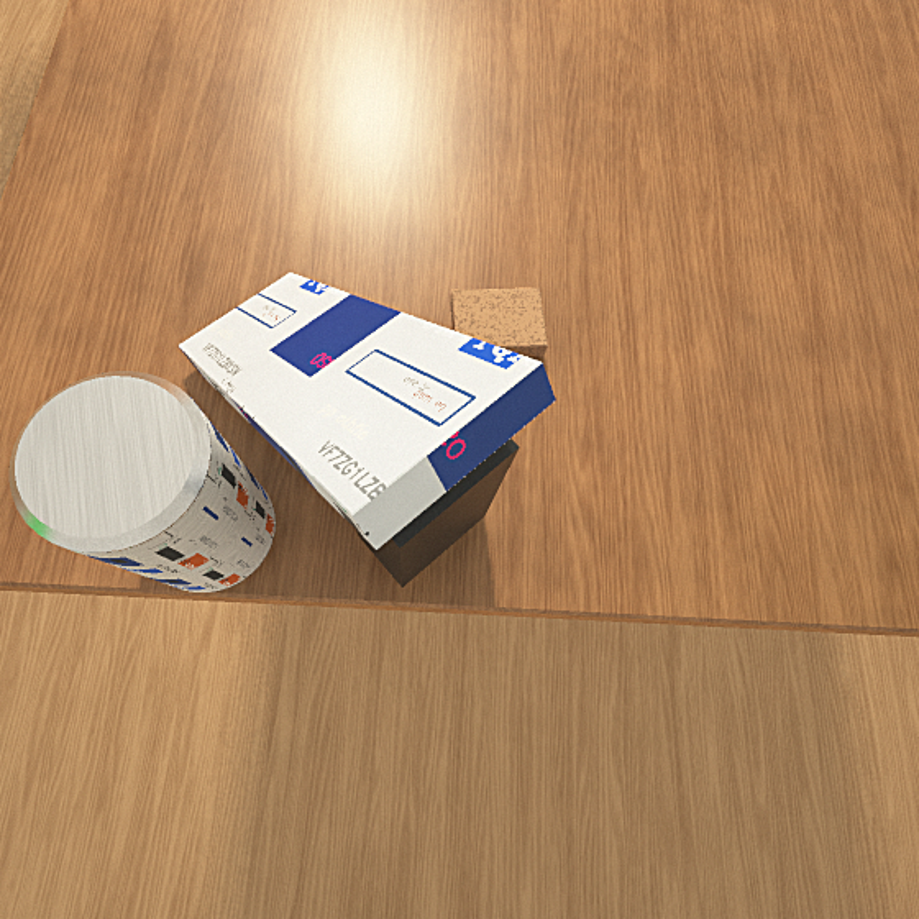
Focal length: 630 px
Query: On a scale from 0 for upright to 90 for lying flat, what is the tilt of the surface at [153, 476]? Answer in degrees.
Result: 90
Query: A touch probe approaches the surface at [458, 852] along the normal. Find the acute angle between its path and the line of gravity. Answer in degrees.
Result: 0
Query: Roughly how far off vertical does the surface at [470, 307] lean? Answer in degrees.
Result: 90
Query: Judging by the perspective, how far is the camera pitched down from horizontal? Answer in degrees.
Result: 71
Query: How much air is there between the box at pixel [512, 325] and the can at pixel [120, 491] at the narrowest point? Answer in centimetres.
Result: 13.1
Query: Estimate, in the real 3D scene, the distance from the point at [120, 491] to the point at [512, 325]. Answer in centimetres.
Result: 22.9
